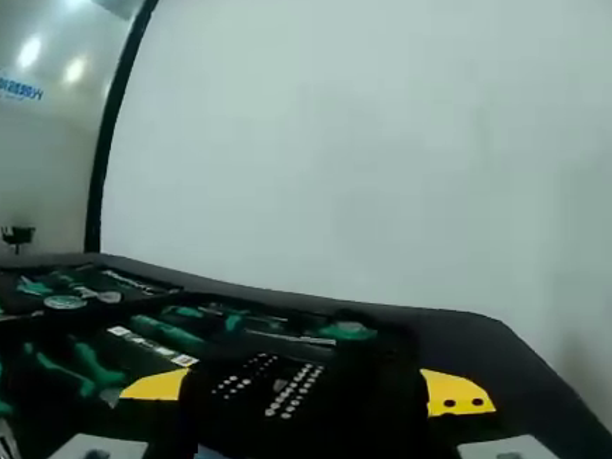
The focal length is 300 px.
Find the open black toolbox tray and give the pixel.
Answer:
[44, 338]

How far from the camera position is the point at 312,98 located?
24.96 inches

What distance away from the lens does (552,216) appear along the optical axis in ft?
1.45

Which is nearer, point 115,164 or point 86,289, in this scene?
point 86,289

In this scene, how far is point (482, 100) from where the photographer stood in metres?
0.50

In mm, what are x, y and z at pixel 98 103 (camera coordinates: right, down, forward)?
(-794, -494, 863)

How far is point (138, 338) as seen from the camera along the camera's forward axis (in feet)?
0.69

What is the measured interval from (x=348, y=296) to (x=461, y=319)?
237mm

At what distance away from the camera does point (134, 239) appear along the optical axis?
2.753 ft

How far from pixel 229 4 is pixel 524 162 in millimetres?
957

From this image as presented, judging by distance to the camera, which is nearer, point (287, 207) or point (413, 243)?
point (413, 243)

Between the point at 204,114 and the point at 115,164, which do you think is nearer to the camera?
the point at 204,114

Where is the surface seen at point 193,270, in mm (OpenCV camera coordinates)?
(-299, 106, 741)

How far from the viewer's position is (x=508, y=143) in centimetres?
47.8

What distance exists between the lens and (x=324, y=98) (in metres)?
0.62

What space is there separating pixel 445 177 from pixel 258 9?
71.8cm

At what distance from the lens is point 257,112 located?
685 mm

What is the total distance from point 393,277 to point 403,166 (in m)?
0.22
